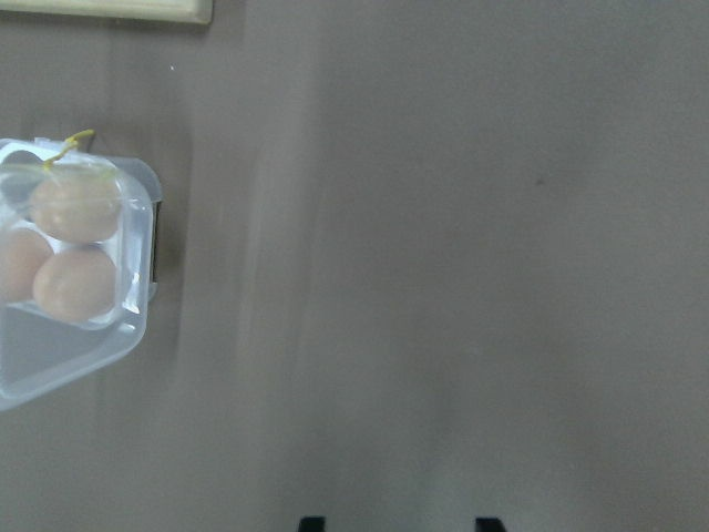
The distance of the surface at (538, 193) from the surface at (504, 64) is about 64mm.
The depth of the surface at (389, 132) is 265mm.
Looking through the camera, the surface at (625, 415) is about 259mm away.
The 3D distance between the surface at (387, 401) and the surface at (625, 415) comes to 124mm.
